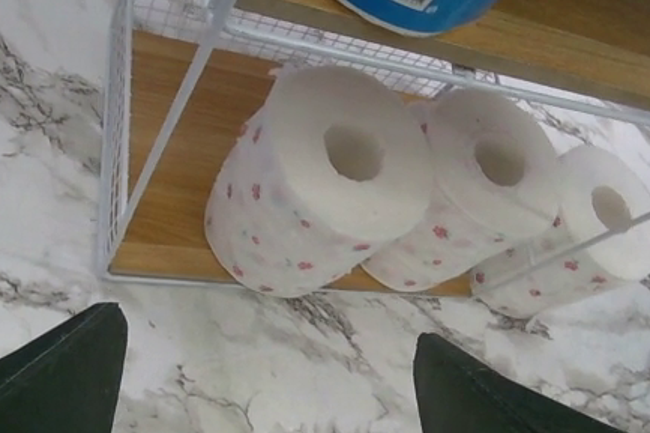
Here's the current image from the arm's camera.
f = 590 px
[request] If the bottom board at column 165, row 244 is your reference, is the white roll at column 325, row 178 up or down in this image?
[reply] Up.
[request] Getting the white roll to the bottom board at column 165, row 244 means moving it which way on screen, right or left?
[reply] Left.
